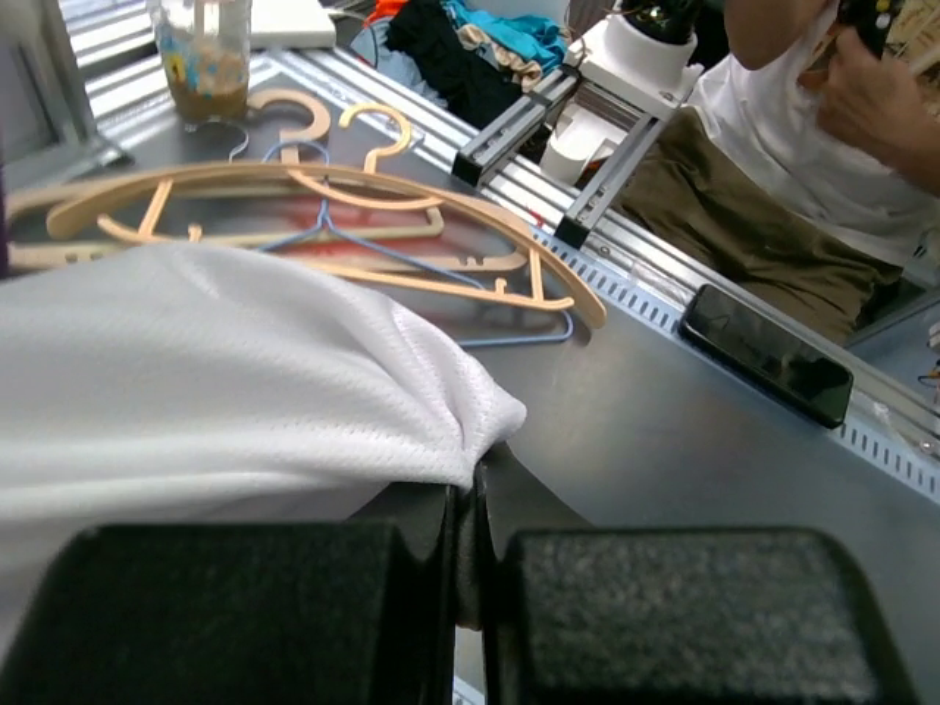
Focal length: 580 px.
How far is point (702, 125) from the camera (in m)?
0.82
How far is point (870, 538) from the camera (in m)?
0.45
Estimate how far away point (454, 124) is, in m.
0.62
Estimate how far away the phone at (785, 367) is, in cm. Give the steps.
Real size ≈ 16.0 cm
Opposite edges: (689, 308), (847, 405)
Size in the image = √((847 - 689)² + (405 - 308)²) = 185 px
Distance from the camera = focal length · real size / size in the image = 580 · 16.0 / 185 = 50.2 cm
